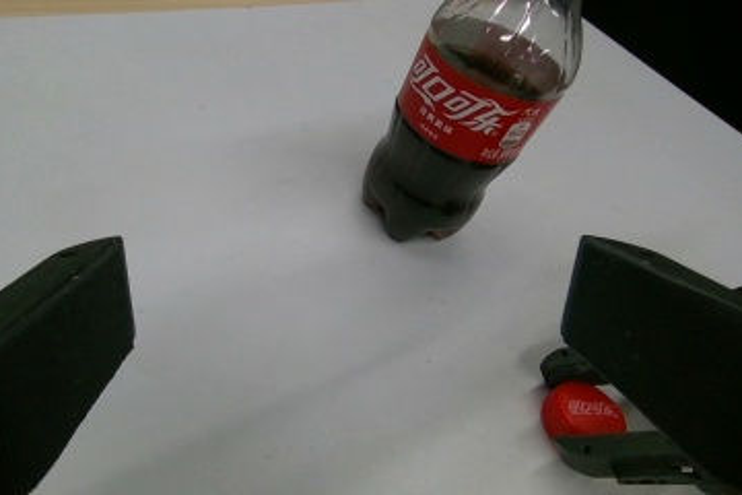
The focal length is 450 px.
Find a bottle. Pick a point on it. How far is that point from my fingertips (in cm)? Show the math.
Where the fingertips would meet: at (355, 277), depth ≈ 11.4 cm
Bottle: at (495, 67), depth ≈ 16.6 cm
Ahead = object depth − fingertip depth = 16.6 − 11.4 = 5.2 cm
Right of the fingertips ≈ 5.7 cm
Down from the fingertips ≈ -7.5 cm
Distance = √(ahead² + right² + down²) = √(5.2² + 5.7² + (-7.5)²) = 10.8 cm
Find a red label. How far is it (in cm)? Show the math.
Pixel: (477, 122)
Opposite edges: (407, 80), (528, 138)
Apparent span = √((528 − 407)² + (138 − 80)²) = 134 px
Physical span ≈ 5.6 cm
Depth = focal length × physical span ÷ apparent span = 450 × 5.6 ÷ 134 = 18.8 cm
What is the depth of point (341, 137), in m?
0.28
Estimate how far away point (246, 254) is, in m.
0.22
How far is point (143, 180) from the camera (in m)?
0.23
